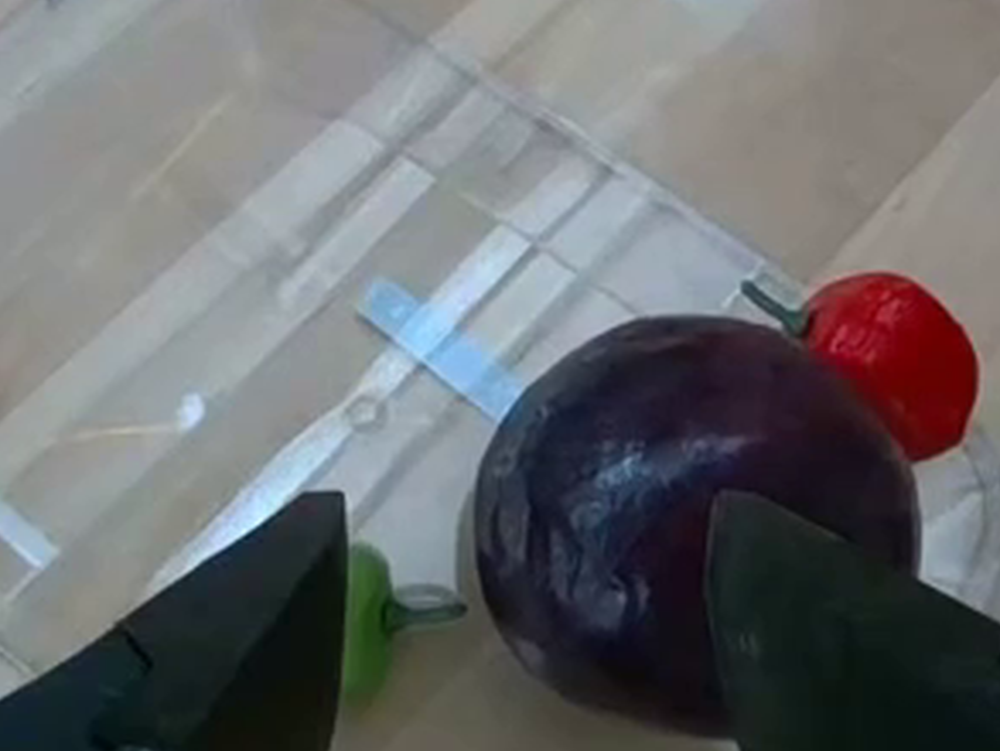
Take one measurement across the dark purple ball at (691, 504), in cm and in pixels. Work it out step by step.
Actual size ≈ 6.4 cm
Endpoints: (517, 654), (841, 377)
Apparent size = √((841 − 517)² + (654 − 377)²) = 426 px
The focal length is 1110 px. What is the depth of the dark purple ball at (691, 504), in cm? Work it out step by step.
Distance from the camera = focal length × actual size / apparent size = 1110 × 6.4 / 426 = 16.7 cm
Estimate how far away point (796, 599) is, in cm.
8.5
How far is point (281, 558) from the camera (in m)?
0.09
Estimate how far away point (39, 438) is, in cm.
21.0
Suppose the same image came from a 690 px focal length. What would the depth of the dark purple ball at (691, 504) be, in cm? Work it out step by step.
Distance from the camera = focal length × actual size / apparent size = 690 × 6.4 / 426 = 10.4 cm
